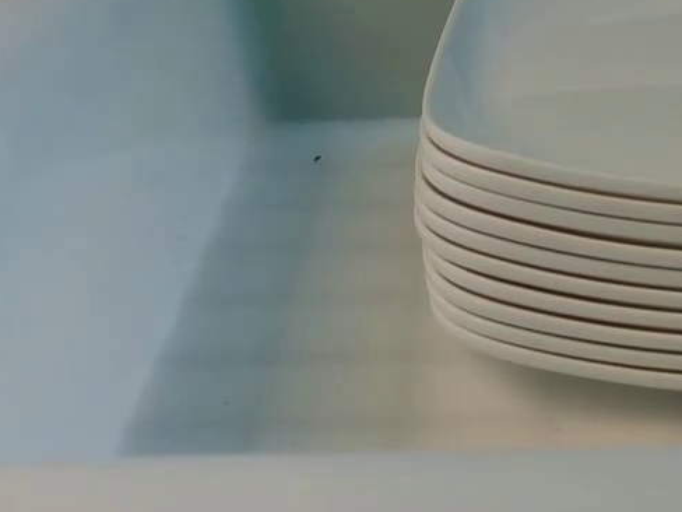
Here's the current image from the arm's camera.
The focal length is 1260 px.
Is the surface at (98, 165) more in the foreground than the surface at (541, 192)?
Answer:
No.
What's the front-to-back distance from the surface at (38, 7) to the surface at (348, 83), relative to the camera? Answer in a sentence.
Answer:
The distance from the camera to the surface at (348, 83) minus the distance to the surface at (38, 7) comes out to 9.0 in.
Can you estimate how far the surface at (38, 7) is from the surface at (210, 91)? Reply in plain English.
Answer:
Straight-line distance, the surface at (210, 91) to the surface at (38, 7): 6.4 in.
